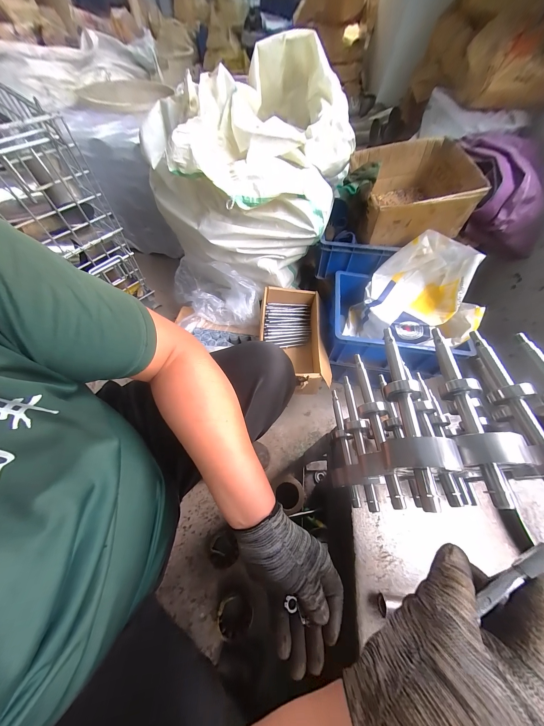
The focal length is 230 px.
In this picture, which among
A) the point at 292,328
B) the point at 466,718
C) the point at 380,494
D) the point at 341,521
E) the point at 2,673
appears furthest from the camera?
the point at 292,328

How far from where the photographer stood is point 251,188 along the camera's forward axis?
613mm

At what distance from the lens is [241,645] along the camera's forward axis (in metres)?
0.535

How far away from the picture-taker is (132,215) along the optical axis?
1035mm

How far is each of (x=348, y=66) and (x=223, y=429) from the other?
1.894m

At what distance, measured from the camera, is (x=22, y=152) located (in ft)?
1.614

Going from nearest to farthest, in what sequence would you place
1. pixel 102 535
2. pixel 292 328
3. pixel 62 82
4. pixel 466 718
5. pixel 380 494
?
pixel 466 718, pixel 102 535, pixel 380 494, pixel 292 328, pixel 62 82

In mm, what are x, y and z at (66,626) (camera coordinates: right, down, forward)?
(-176, 225, 199)

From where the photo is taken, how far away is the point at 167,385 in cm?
30.2

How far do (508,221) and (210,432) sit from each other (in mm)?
1026

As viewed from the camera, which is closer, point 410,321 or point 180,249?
point 410,321

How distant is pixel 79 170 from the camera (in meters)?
0.570

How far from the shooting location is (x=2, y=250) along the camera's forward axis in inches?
6.30

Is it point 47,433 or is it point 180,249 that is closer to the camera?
point 47,433

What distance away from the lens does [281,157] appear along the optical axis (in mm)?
620

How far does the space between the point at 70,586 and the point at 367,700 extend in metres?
0.246

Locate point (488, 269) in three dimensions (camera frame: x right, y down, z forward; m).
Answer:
(0.870, -0.375, 0.933)

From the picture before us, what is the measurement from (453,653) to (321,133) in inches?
36.67

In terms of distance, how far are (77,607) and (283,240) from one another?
811 mm

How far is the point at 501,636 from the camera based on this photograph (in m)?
0.157

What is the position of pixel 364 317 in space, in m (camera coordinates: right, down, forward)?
(0.313, -0.155, 0.784)

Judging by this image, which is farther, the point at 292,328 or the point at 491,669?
the point at 292,328

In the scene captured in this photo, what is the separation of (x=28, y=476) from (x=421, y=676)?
305 mm
